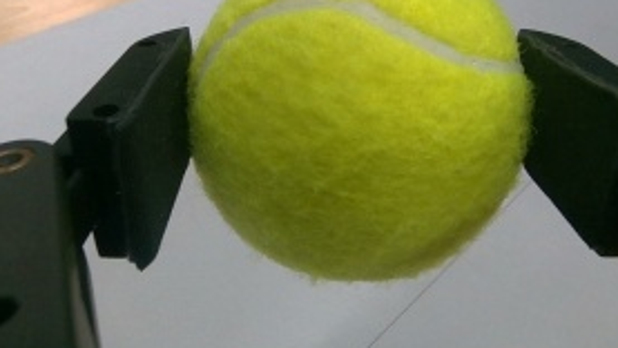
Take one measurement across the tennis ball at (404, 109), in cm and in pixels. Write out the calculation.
Real size: about 6.6 cm
Edge pixels: (190, 109), (529, 109)
Size in pixels = 529 - 190 = 339 px
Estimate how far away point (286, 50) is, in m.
0.082
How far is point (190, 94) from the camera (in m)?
0.099
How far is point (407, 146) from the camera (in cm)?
8.1
